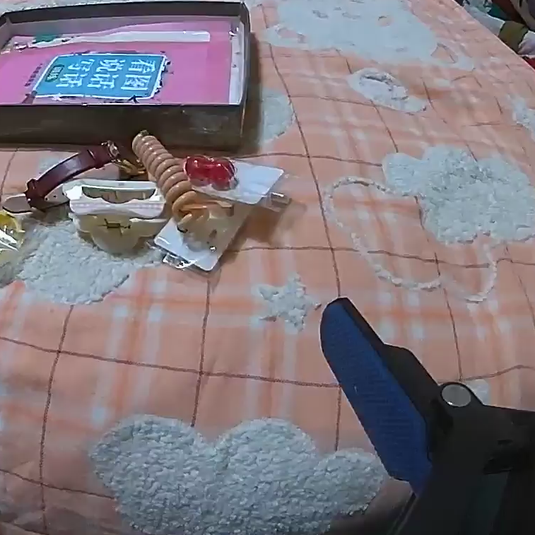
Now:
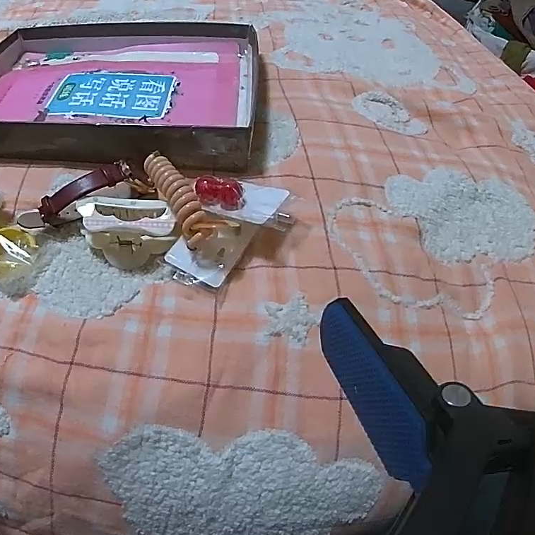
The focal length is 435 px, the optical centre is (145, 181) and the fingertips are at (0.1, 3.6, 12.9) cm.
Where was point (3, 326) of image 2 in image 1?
out of view
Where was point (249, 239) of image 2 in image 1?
[242, 220]
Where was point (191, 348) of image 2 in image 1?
[182, 333]
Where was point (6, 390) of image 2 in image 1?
out of view
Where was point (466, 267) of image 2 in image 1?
[468, 247]
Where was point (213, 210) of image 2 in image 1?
[204, 191]
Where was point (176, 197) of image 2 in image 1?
[165, 177]
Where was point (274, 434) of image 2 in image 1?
[270, 423]
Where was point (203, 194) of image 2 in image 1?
[194, 174]
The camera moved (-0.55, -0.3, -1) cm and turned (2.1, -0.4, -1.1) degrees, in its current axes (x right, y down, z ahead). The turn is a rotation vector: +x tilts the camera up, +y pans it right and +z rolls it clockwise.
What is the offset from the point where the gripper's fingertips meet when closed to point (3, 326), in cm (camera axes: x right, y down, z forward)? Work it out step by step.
Same point in image 1: out of view, so can't triangulate
Depth ≈ 25.2 cm
Right of the camera ≈ -8.9 cm
Down from the camera ≈ 9.1 cm
From the fingertips = (right, down, depth) - fingertips = (-8.9, 9.1, 25.2) - (0.1, 3.6, 12.9) = (-9.0, 5.5, 12.3) cm
Between the fingers? no
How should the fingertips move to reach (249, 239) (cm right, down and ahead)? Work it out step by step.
Same point in image 1: (242, 220)
Lens distortion: small
With the camera's turn undone = (242, 220) rotated by (-2.1, 0.4, 1.1) degrees = (245, 238)
Parallax in x = 245 - 249 = -4 px, too small to triangulate
Depth ≈ 27.1 cm
Right of the camera = (x - centre x) * depth / focal length = (249 - 145) * 27.1 / 435 = 6.5 cm
Down from the camera = (y - centre y) * depth / focal length = (239 - 181) * 27.1 / 435 = 3.6 cm
From the fingertips = (right, down, depth) - fingertips = (6.5, 3.6, 27.1) - (0.1, 3.6, 12.9) = (6.4, 0.0, 14.2) cm
Between the fingers? no
